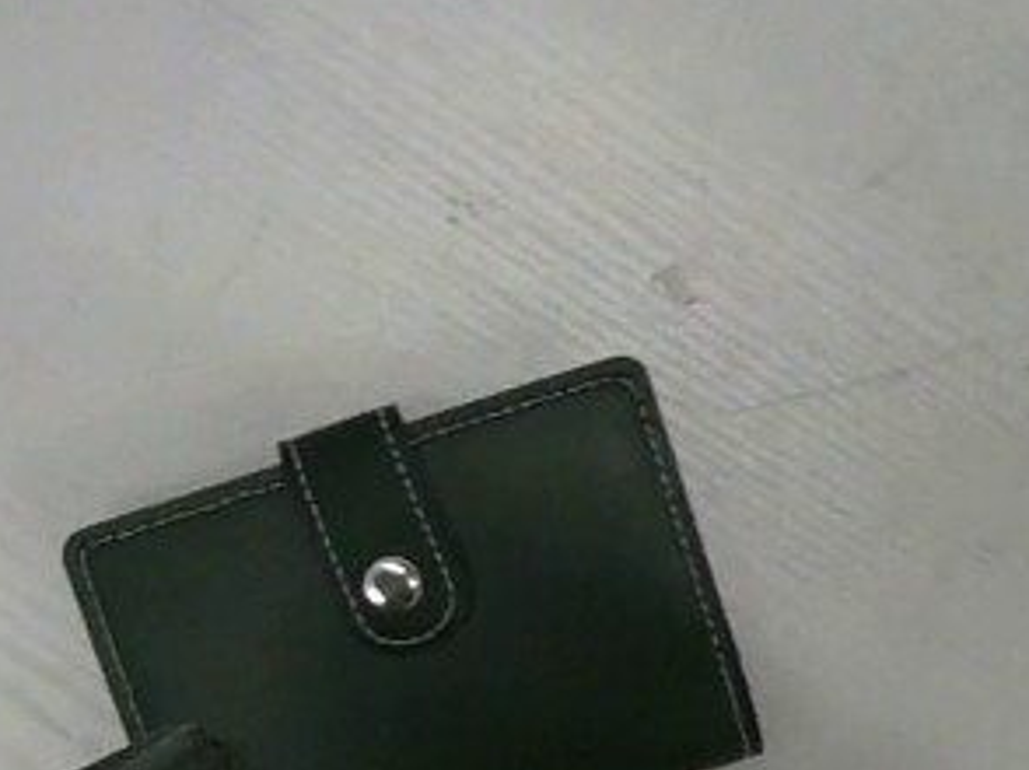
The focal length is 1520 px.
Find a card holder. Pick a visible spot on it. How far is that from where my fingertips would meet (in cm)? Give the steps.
Where the fingertips would meet: pixel (677, 769), depth ≈ 14.9 cm
Card holder: pixel (414, 610), depth ≈ 26.2 cm
Forward = object depth - fingertip depth = 26.2 - 14.9 = 11.3 cm
Right of the fingertips ≈ -4.9 cm
Down from the fingertips ≈ -1.4 cm
Straight-line distance = sqrt(forward^2 + right^2 + down^2) = sqrt(11.3^2 + (-4.9)^2 + (-1.4)^2) = 12.4 cm
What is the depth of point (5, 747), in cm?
27.6
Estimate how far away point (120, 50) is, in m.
0.267
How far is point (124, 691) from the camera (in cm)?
26.1
